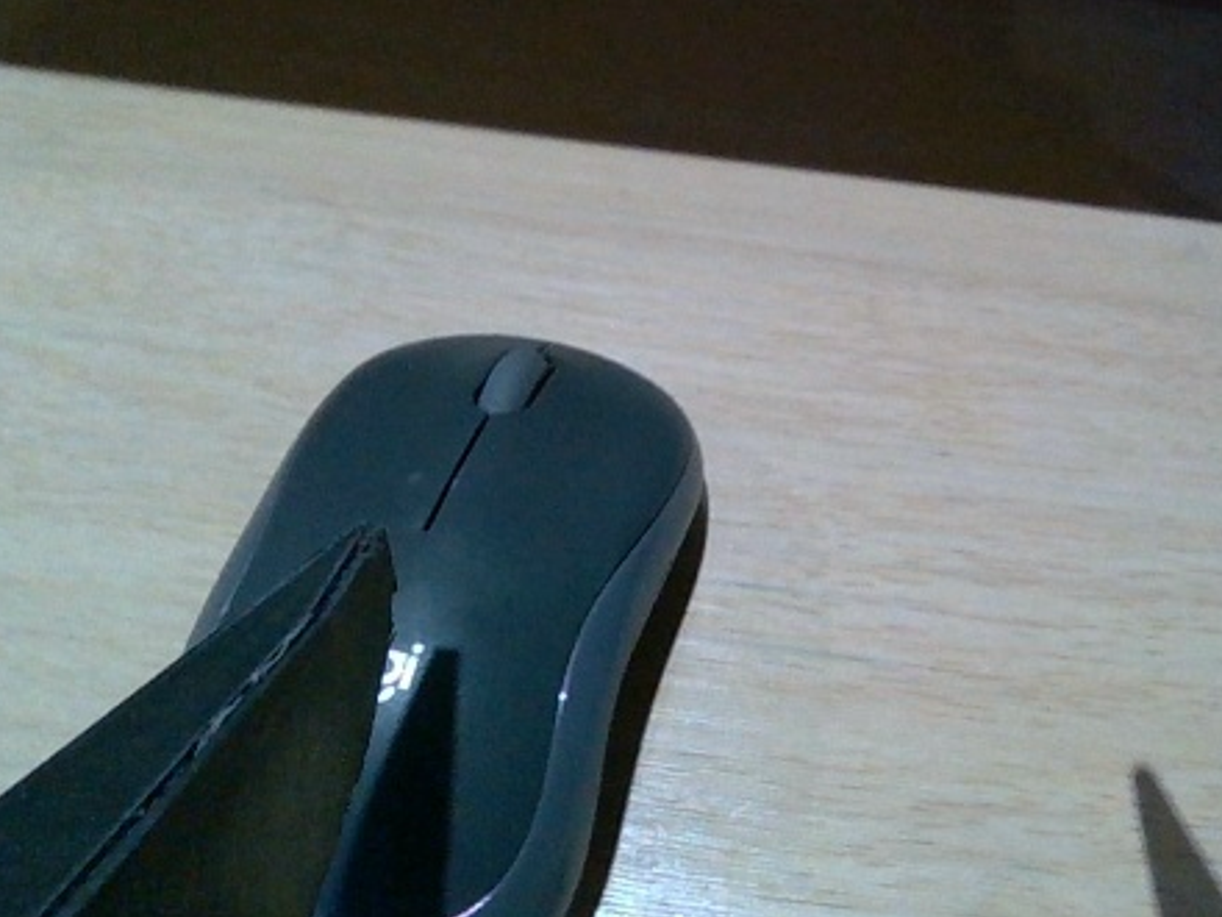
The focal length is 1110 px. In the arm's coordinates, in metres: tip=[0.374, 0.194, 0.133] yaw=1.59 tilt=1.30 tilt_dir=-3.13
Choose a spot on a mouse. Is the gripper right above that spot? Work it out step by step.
Mouse: at (479, 612)
Where the gripper would land: (767, 836)
Gap right in the picture ≈ -0.038 m
Gap up in the picture ≈ 0.012 m
Picture right, in the arm's axes = (cos(yaw), sin(yaw)) = (cos(1.59), sin(1.59)) = (-0.019, 1.000)
Picture up, in the arm's axes = (-sin(yaw), cos(yaw)) = (-1.000, -0.019)
Move = gap right × picture right + gap up × picture up = -0.038 × (-0.019, 1.000) + 0.012 × (-1.000, -0.019) = (-0.011, -0.038) m
Goal = tip + move = (0.374, 0.194) + (-0.011, -0.038) = (0.363, 0.156) m
Length of the move = √((-0.011)² + (-0.038)²) = 0.040 m
Lined up (within 0.02 m)? 0.040 ≥ 0.02, so no
